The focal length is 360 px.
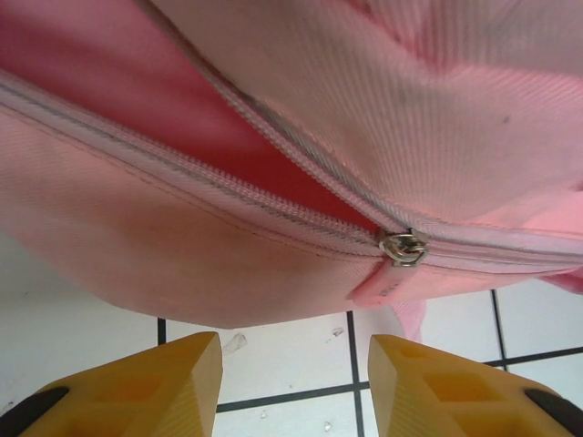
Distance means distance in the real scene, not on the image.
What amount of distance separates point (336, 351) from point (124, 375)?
0.466ft

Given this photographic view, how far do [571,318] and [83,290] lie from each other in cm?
29.6

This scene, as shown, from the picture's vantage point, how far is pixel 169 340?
0.568 ft

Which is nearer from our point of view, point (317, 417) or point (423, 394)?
point (423, 394)

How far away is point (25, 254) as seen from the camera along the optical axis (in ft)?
0.54

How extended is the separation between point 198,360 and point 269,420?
5.04 inches

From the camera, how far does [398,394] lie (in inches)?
2.81

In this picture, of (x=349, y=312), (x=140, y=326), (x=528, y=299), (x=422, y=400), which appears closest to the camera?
(x=422, y=400)

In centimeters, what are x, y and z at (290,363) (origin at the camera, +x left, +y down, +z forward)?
(0.0, 7.4, 18.7)

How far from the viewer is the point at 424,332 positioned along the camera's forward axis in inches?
8.13

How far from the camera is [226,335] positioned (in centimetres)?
18.1

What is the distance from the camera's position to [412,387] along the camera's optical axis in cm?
6.5

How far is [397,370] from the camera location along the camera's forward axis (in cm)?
7.1

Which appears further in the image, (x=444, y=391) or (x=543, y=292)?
(x=543, y=292)

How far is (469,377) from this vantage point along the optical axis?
0.232ft

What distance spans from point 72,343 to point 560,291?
292mm

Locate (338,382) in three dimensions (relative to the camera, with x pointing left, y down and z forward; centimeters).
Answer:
(-2.6, 8.7, 19.1)
